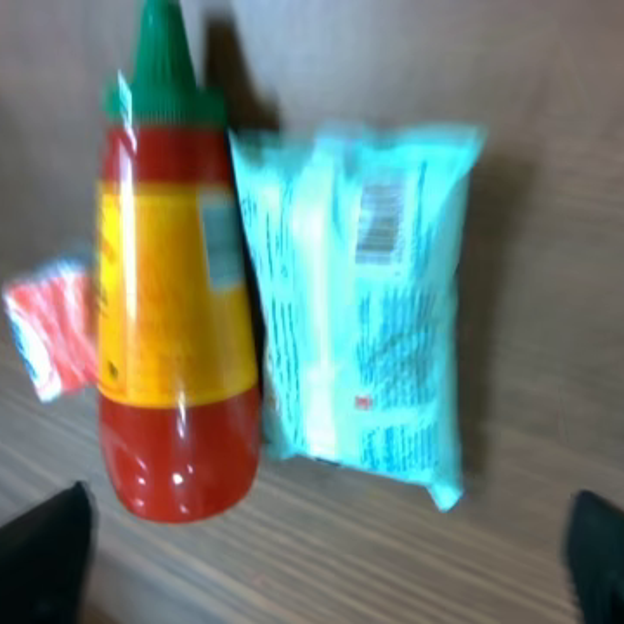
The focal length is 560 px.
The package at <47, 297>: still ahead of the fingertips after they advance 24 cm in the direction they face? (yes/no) no
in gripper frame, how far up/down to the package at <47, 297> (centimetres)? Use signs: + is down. 2.4
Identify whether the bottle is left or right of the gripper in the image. left
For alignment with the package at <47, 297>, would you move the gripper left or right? left
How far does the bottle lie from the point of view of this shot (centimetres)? 19.1
